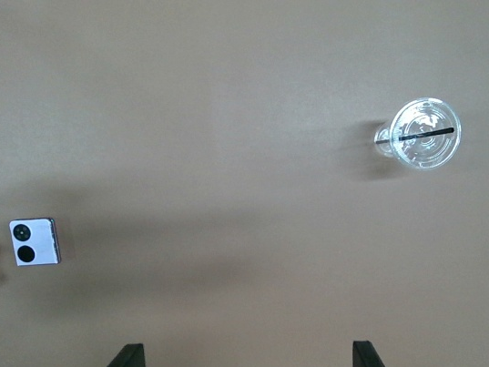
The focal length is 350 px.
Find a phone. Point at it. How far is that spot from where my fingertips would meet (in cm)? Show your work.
Where the fingertips would meet: pixel (249, 348), depth ≈ 16.4 cm
Phone: pixel (35, 240), depth ≈ 63.2 cm
Ahead = object depth - fingertip depth = 63.2 - 16.4 = 46.8 cm
Right of the fingertips ≈ -41.9 cm
Down from the fingertips ≈ -2.2 cm
Distance = sqrt(ahead^2 + right^2 + down^2) = sqrt(46.8^2 + (-41.9)^2 + (-2.2)^2) = 62.9 cm
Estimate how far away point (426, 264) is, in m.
0.653
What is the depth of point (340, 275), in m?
0.658
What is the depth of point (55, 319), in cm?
67.7
